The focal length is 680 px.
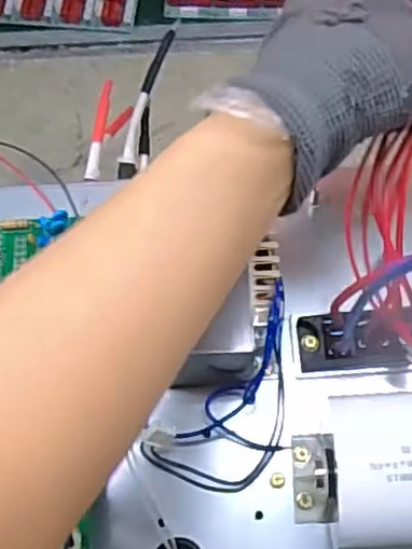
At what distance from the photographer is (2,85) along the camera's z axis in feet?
2.60

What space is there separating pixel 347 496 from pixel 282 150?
0.538 feet

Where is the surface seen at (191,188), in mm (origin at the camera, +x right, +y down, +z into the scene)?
(-4, -29, 235)

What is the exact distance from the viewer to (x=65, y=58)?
0.80m

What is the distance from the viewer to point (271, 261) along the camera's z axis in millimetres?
356

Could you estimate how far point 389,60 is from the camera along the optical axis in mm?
249

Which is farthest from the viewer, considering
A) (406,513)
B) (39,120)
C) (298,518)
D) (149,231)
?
(39,120)

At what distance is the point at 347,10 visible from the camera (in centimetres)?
25.6

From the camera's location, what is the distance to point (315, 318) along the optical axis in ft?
1.29

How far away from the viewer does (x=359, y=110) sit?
253mm

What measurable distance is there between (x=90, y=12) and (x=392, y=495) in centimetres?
67.3

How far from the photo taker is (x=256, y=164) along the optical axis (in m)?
0.24

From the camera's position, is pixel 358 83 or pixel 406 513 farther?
pixel 406 513

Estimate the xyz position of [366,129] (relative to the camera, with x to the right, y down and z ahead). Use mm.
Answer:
(63, -56, 263)

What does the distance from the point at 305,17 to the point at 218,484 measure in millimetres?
250

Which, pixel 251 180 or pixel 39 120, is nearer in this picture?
pixel 251 180

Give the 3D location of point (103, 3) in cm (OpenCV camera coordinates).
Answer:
(-11.4, -30.6, 80.4)

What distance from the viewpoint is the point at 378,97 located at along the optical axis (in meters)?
0.25

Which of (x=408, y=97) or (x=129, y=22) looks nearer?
(x=408, y=97)

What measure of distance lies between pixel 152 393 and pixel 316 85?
0.13m

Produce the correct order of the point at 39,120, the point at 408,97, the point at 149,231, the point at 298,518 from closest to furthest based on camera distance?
1. the point at 149,231
2. the point at 408,97
3. the point at 298,518
4. the point at 39,120

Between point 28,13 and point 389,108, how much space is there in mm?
655

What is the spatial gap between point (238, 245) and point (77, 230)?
2.27 inches
